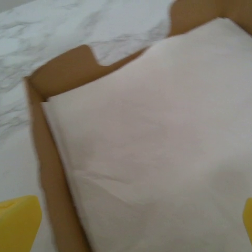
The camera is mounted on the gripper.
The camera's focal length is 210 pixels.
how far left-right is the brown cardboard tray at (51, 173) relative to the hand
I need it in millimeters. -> For the brown cardboard tray at (51, 173): 58 mm to the left.
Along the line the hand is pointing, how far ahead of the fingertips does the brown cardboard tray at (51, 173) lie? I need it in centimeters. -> Roughly 4 cm ahead of the tips.
